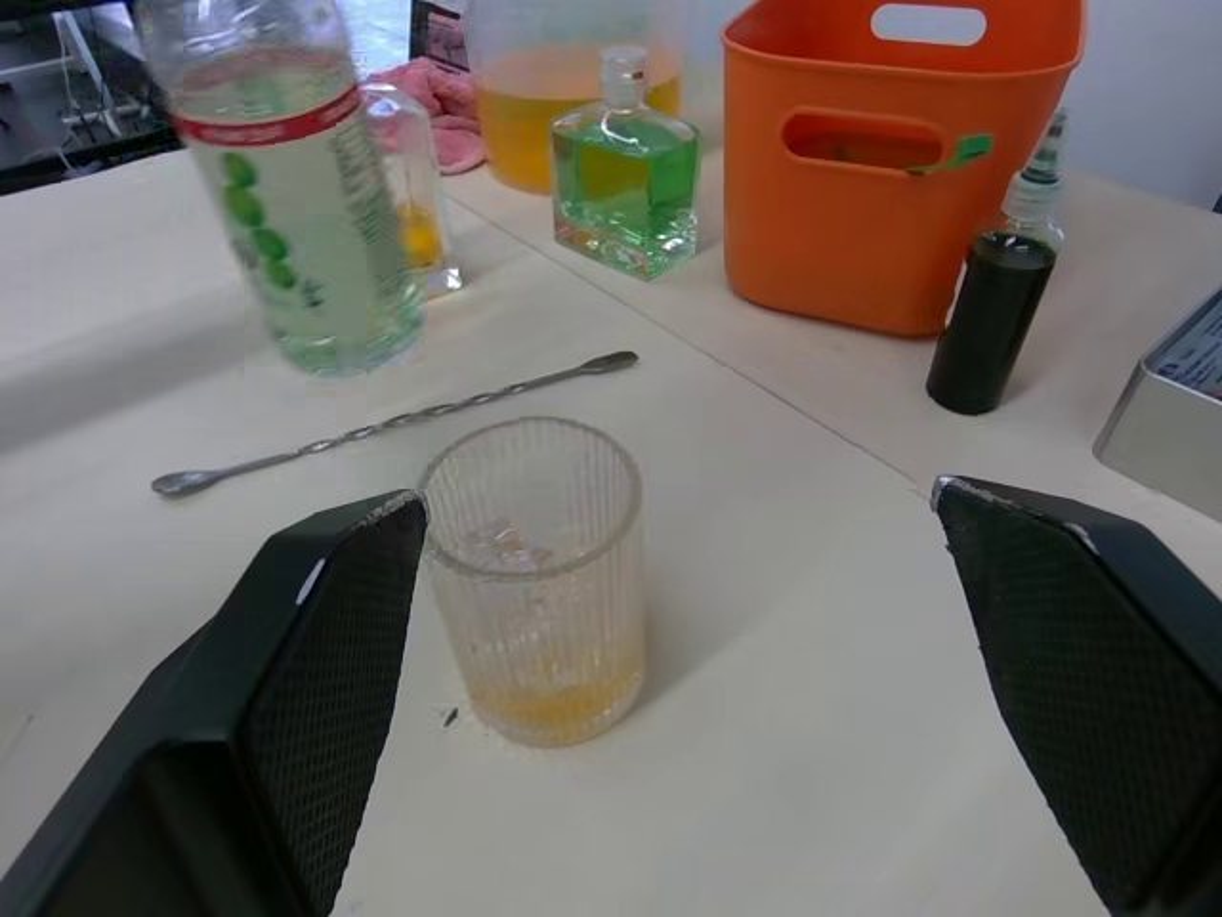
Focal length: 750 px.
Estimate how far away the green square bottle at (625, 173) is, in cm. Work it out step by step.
Real size ≈ 13.1 cm
Edge pixels: (625, 46), (625, 270)
Size in pixels = 270 - 46 = 224 px
Distance from the camera = focal length · real size / size in pixels = 750 · 13.1 / 224 = 43.9 cm
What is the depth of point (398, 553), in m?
0.091
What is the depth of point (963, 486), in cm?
9.7
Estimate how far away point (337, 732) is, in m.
0.070
